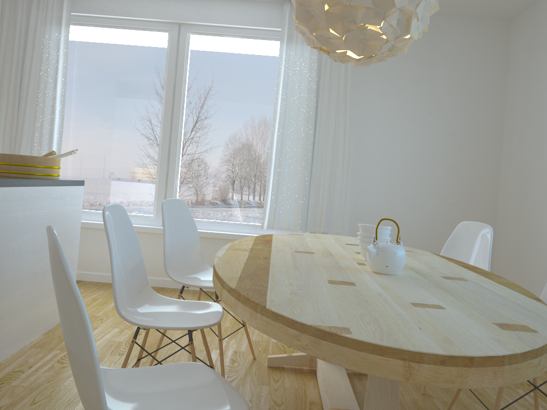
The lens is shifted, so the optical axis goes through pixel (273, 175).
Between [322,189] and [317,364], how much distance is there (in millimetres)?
1907

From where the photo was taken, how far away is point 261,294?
1.32 meters

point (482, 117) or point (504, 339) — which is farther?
point (482, 117)

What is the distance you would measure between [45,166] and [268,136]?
2.05 m

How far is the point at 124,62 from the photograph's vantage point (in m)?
4.48

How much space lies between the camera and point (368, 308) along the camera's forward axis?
1257 mm

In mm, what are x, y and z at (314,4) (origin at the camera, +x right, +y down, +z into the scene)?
(165, -690, 1905)

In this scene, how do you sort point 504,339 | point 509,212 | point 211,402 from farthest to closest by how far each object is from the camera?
point 509,212, point 211,402, point 504,339

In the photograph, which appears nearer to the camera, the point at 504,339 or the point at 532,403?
the point at 504,339

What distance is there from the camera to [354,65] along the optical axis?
210 cm

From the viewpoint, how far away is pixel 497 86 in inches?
171

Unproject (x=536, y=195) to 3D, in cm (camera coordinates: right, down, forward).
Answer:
(206, 16, 371)

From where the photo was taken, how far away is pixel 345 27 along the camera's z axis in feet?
6.17

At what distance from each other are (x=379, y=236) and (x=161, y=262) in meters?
2.78

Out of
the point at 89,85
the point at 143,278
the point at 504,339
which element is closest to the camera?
the point at 504,339

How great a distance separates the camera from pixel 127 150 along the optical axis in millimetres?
4463

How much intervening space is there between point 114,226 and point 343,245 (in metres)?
1.24

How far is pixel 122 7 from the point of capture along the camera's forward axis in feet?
14.4

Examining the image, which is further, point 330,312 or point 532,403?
point 532,403

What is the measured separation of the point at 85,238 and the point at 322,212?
219 centimetres

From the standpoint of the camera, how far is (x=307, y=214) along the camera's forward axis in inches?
167

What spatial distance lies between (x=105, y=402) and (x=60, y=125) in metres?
3.89

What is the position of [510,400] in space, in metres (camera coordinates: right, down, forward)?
(1.24, 1.18, 2.48)
